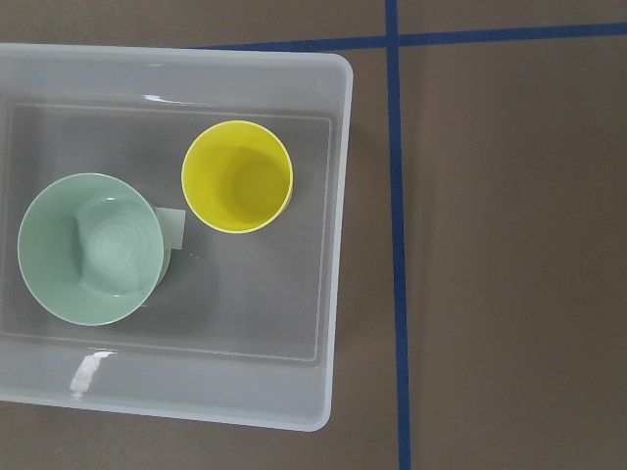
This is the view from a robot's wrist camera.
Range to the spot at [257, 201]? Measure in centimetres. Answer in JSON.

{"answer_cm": 38.7}

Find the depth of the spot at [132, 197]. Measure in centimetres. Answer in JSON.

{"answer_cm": 38.5}

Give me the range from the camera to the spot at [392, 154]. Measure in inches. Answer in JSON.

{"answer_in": 15.1}

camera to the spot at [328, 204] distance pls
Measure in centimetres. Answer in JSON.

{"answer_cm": 38.7}

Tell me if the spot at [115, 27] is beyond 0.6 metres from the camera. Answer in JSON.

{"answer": false}

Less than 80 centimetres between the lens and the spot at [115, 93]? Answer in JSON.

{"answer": true}

